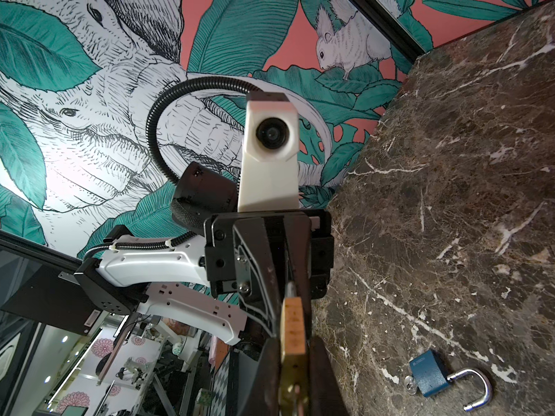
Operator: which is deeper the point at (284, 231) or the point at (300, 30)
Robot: point at (300, 30)
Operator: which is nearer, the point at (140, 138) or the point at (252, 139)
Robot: point at (252, 139)
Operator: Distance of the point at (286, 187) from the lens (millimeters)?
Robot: 177
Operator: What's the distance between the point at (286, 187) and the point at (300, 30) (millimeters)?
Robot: 639
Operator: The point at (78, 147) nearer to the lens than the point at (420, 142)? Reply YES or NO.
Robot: NO
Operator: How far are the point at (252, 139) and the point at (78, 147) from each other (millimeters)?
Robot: 719
